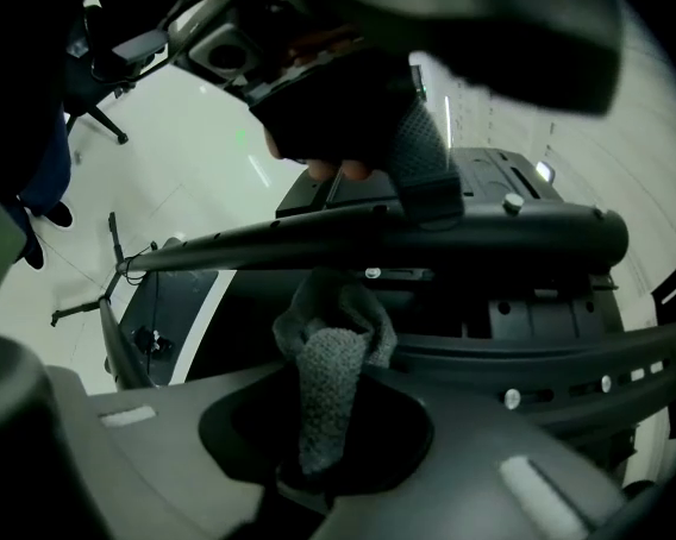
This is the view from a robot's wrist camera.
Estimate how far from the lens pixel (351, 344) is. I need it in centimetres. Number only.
8.2
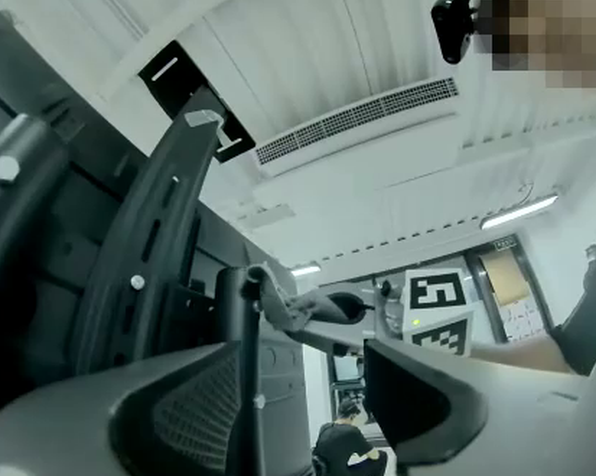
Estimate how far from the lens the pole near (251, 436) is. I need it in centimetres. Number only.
15.4
